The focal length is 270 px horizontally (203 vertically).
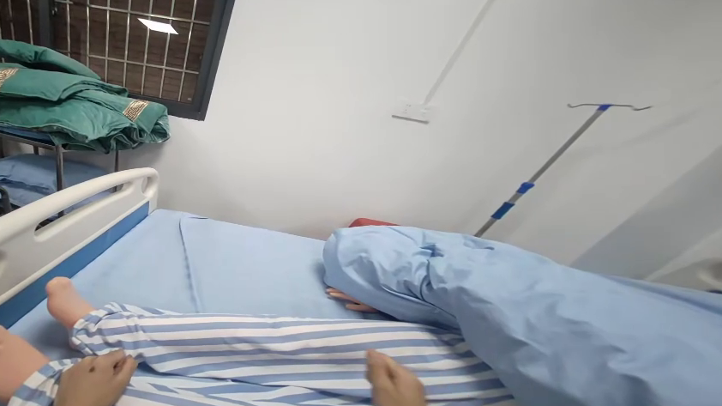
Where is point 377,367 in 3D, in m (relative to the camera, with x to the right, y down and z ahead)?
(0.017, 0.275, 0.392)

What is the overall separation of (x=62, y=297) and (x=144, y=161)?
4.031ft

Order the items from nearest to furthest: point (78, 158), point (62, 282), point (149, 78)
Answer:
point (62, 282) < point (78, 158) < point (149, 78)

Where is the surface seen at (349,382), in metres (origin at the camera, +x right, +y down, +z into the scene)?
(-0.020, 0.428, 0.533)

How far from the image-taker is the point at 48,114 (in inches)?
21.99

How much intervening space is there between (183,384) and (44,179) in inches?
51.09

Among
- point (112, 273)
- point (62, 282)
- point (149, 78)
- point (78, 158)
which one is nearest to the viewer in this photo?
point (62, 282)

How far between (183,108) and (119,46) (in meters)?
1.477

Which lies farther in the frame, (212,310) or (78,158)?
(78,158)

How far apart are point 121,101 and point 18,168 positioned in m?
0.757

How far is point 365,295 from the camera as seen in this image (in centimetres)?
77.9

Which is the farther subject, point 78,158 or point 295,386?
point 78,158

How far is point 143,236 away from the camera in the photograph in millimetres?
656

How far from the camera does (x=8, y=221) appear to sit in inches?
8.28

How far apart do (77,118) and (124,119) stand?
0.642ft

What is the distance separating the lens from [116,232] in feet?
1.840

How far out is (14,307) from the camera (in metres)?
0.245

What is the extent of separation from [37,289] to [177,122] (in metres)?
1.276

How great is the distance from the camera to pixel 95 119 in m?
0.658

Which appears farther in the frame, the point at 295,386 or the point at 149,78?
the point at 149,78

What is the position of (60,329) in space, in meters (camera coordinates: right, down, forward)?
(-0.525, 0.330, 0.313)

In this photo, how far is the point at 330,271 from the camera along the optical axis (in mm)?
850

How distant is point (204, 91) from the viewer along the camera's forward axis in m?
1.122
